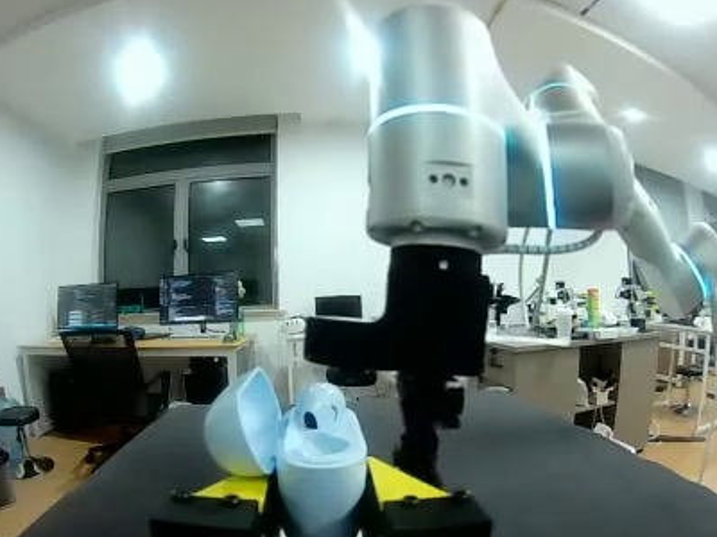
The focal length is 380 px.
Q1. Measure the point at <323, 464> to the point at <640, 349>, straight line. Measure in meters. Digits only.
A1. 2.208

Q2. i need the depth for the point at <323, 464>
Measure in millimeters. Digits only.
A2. 87

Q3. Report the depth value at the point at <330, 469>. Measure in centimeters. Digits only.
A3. 8.7

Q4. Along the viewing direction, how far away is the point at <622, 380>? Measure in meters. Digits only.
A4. 1.574

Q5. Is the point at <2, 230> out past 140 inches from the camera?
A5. no

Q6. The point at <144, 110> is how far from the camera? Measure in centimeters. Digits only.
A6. 234.5

